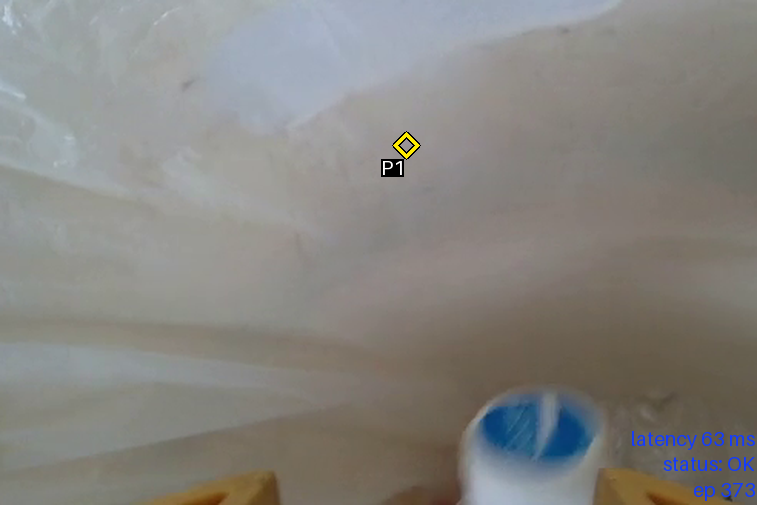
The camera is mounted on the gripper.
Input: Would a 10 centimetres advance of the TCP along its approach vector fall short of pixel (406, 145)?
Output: no
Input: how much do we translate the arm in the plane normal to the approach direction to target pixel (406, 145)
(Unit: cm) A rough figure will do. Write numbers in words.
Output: one centimetre to the left and four centimetres up
